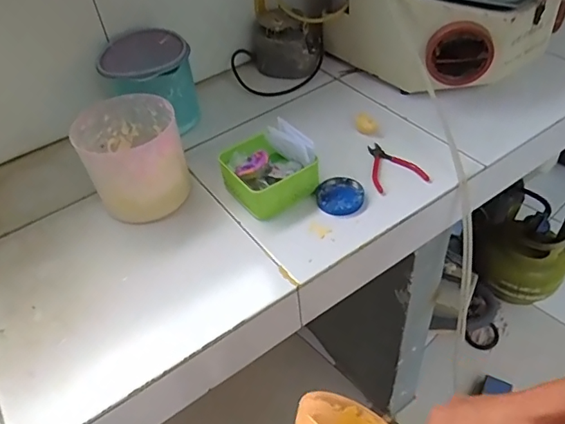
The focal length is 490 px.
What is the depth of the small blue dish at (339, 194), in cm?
82.6
